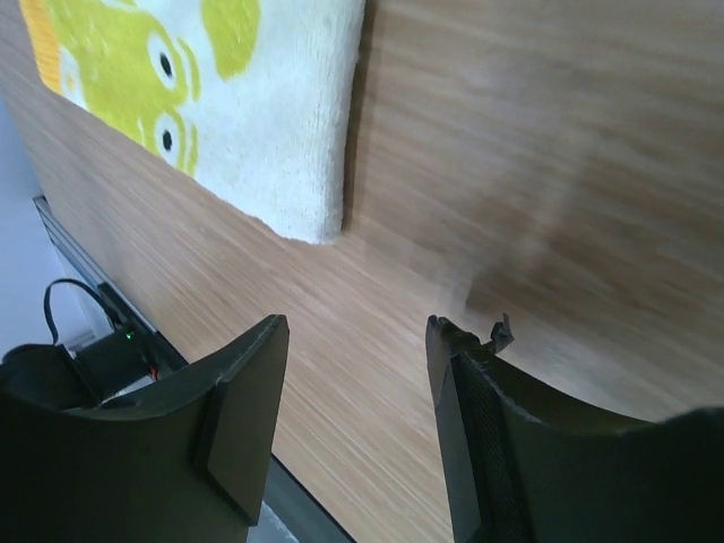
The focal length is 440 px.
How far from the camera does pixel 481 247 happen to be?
13.4 centimetres

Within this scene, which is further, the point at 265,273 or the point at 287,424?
the point at 287,424

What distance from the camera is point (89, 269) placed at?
0.57m

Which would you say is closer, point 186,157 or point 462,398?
point 462,398

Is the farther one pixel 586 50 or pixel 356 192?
pixel 356 192

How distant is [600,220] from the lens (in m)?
0.11

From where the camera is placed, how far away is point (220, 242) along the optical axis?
26.2cm

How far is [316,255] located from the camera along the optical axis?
0.20m

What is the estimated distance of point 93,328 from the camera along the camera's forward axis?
78.3cm

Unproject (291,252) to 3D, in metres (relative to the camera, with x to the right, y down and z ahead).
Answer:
(-0.035, -0.009, 0.212)

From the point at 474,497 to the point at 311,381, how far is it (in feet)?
0.59

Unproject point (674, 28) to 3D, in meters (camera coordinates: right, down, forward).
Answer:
(0.058, -0.045, 0.082)

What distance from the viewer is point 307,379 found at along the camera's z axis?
0.26 meters

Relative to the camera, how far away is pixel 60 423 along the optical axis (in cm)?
4.2

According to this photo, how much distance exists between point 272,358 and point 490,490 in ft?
0.22

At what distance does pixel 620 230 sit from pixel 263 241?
165 mm

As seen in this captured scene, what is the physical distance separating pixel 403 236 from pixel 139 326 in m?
0.43

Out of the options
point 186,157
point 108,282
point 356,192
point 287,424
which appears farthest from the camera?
point 108,282

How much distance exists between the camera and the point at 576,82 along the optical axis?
0.317 feet

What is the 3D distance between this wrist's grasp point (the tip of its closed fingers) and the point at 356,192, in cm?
4.8

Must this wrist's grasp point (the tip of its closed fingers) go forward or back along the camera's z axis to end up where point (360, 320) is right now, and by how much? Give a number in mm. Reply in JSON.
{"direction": "forward", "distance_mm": 47}

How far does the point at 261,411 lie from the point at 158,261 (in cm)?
28.7

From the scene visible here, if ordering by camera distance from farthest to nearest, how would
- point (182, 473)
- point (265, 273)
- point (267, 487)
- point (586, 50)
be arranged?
point (267, 487) > point (265, 273) > point (586, 50) > point (182, 473)

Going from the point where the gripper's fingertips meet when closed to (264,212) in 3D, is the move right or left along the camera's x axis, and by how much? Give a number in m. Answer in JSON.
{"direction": "left", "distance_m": 0.038}

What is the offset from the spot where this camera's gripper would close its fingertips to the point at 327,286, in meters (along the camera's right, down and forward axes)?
(-0.014, -0.011, 0.053)

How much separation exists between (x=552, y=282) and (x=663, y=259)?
2.8 centimetres

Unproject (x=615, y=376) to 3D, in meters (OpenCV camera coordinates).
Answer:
(0.070, 0.029, 0.121)
